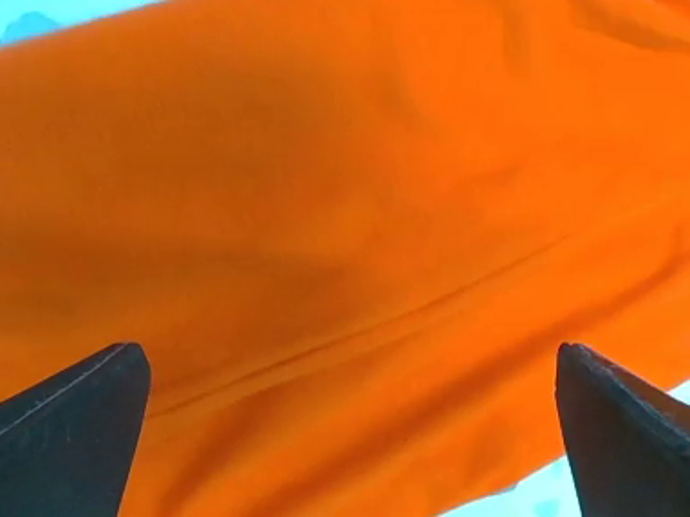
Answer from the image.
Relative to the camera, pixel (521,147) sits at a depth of 21.9 cm.
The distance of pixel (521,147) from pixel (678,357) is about 12.5 cm.
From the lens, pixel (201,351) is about 20.7 cm away.
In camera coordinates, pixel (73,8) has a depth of 17.1 cm.
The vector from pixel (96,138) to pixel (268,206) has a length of 4.7 cm.
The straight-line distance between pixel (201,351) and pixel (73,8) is 9.7 cm.
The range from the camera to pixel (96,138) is 17.6 cm.
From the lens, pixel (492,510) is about 28.3 cm away.
